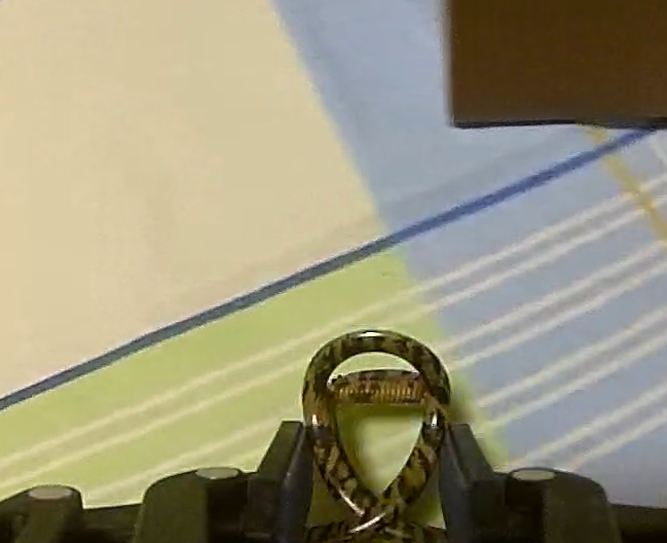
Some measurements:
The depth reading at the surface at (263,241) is 214mm.
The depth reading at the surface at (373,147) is 224mm.
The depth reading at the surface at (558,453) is 175mm.
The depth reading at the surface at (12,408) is 197mm.
